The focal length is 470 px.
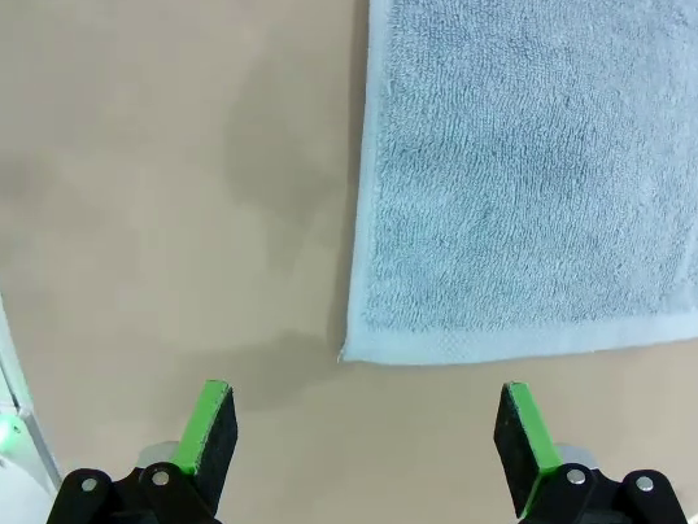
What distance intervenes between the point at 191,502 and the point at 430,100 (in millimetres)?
146

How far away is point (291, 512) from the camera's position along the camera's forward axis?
0.755ft

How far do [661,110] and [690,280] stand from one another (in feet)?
0.316

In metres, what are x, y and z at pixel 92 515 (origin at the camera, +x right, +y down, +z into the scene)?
(-0.052, 0.051, 0.075)

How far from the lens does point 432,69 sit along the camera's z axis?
0.158 metres

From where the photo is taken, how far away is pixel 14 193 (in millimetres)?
155

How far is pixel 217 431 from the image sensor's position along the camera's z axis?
112mm

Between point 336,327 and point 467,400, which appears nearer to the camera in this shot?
point 336,327

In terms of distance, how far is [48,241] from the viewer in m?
0.164

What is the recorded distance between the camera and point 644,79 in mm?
165

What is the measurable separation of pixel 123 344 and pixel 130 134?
3.47 inches

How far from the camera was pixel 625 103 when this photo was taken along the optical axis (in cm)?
16.8

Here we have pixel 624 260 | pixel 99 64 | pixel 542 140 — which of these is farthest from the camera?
pixel 624 260

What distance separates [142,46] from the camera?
0.470 feet

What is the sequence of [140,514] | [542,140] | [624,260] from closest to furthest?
[140,514]
[542,140]
[624,260]

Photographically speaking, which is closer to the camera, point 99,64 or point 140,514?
point 140,514

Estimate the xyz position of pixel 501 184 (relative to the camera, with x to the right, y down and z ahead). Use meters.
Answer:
(0.059, -0.030, 0.176)

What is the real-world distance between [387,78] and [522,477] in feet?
0.439

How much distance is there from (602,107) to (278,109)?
13.1cm

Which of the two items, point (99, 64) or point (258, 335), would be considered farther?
point (258, 335)

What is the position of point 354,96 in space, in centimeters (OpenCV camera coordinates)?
(0.2, -5.8, 15.9)

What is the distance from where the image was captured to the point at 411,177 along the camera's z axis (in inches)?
6.75

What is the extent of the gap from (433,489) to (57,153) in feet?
0.797
